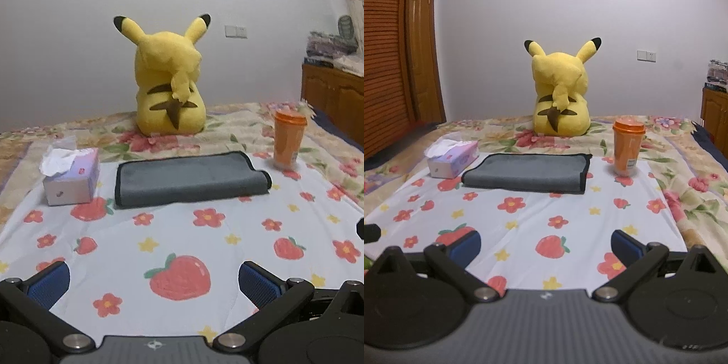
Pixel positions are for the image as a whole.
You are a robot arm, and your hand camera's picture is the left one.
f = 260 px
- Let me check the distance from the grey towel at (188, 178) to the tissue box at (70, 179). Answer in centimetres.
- 22.7 centimeters
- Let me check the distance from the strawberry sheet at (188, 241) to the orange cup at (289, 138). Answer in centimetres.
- 35.0 centimeters
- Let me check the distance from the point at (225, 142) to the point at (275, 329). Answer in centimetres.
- 74.7 centimeters
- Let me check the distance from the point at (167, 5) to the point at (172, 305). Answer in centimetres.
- 179.2 centimeters
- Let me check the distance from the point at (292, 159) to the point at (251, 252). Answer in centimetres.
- 31.9 centimeters
